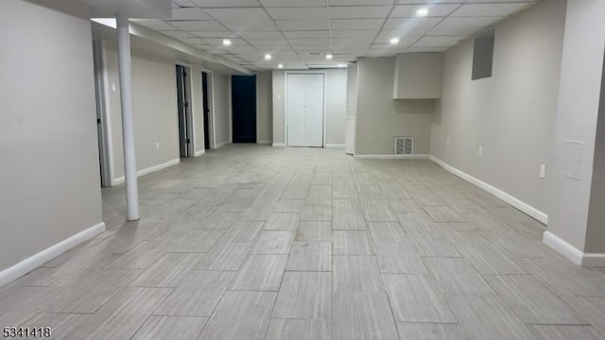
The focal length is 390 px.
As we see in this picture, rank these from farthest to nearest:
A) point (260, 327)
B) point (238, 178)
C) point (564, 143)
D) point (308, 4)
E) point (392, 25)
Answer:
point (238, 178), point (392, 25), point (308, 4), point (564, 143), point (260, 327)

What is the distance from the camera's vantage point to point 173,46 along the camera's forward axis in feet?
20.3

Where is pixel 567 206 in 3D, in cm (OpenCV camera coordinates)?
(211, 29, 310)

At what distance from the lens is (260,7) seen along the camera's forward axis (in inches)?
168

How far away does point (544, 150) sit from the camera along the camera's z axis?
4055mm

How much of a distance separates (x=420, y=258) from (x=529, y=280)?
75cm

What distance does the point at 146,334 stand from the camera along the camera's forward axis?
79.6 inches

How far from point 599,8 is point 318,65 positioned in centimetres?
790

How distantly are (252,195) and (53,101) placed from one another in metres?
2.71

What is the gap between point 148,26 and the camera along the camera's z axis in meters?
5.27

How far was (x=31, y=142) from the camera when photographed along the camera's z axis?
279 cm

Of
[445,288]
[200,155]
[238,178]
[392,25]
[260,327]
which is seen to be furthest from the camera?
[200,155]

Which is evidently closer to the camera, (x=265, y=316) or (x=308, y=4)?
(x=265, y=316)

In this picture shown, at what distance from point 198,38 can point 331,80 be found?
5564 mm

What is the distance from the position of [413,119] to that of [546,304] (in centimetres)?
658

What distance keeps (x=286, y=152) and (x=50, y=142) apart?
23.9 feet

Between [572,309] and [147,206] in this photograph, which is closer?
[572,309]

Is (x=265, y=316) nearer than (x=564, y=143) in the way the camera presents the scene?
Yes

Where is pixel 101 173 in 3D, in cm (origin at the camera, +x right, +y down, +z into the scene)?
(-294, 5, 569)

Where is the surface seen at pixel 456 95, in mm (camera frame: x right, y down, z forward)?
(2740, -1324, 6938)

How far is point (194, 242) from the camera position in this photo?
3.44m

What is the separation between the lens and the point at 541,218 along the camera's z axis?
4020 mm

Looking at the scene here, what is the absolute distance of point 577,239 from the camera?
2.97m
